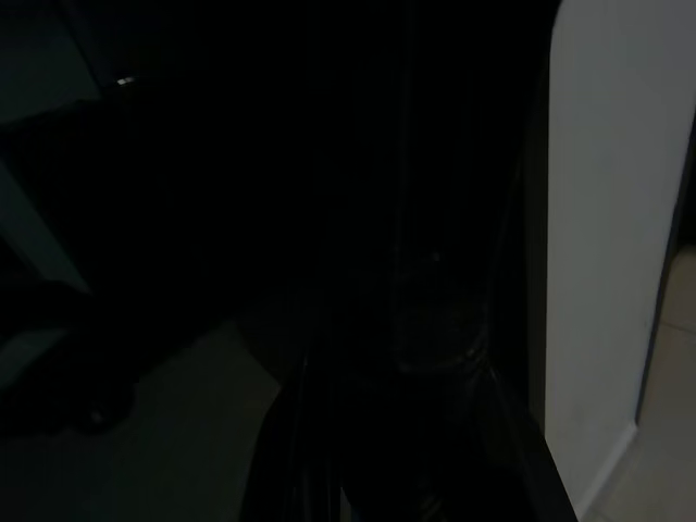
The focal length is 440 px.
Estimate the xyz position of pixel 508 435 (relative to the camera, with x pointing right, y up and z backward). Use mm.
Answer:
(23, -26, -63)

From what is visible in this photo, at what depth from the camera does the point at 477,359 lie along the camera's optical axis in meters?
0.064

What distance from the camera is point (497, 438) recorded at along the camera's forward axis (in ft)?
0.209

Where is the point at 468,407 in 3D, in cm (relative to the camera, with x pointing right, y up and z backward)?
(1.8, -2.2, -6.5)

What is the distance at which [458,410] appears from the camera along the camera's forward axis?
0.065m

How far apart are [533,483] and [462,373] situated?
0.74 inches

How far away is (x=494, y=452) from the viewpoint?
6.5cm

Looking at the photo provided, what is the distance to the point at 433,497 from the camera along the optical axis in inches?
2.67

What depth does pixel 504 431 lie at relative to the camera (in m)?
0.063

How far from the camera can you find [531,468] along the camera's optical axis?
2.49 inches

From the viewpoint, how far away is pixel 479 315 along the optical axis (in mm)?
64

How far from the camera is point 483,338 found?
64 mm

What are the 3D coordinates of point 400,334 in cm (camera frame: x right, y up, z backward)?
(0.8, -1.2, -6.4)
